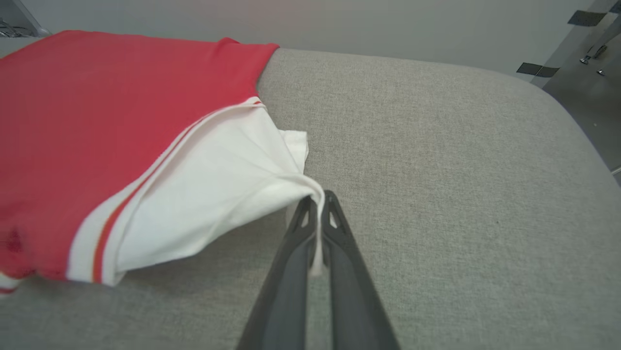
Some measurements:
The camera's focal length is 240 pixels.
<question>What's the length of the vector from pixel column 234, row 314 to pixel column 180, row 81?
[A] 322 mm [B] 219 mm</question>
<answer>B</answer>
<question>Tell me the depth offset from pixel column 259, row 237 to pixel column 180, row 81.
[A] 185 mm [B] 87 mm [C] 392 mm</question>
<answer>B</answer>
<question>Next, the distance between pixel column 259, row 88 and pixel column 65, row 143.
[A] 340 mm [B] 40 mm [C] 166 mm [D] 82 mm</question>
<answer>C</answer>
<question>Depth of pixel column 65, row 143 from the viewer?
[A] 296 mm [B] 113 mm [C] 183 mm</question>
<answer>C</answer>
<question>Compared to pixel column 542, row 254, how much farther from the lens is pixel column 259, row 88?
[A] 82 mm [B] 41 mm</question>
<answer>A</answer>
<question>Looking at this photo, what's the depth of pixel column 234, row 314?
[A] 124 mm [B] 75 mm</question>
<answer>A</answer>
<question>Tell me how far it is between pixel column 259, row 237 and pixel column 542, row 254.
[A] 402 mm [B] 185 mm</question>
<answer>B</answer>
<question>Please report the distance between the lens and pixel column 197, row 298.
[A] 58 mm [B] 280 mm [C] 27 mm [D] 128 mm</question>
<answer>D</answer>
